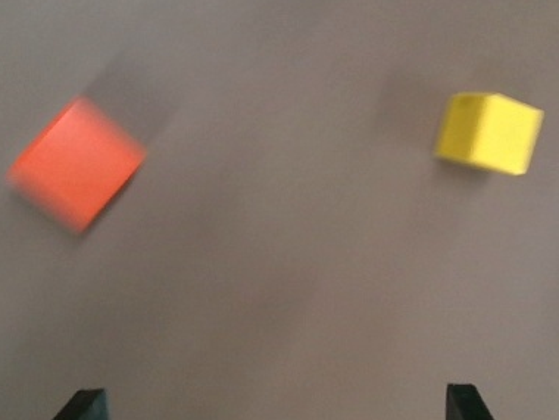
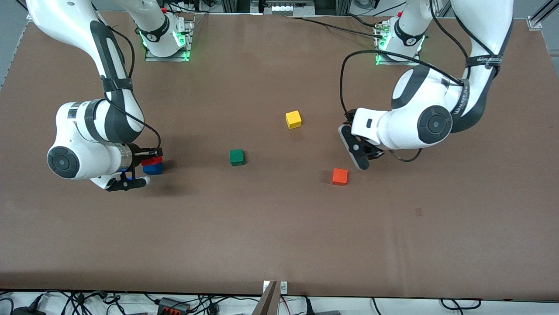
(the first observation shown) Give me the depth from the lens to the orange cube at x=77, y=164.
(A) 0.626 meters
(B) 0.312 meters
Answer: B
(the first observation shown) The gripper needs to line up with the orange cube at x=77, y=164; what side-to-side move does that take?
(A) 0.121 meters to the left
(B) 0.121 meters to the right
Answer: A
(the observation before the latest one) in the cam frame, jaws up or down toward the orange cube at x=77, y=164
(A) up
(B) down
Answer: A
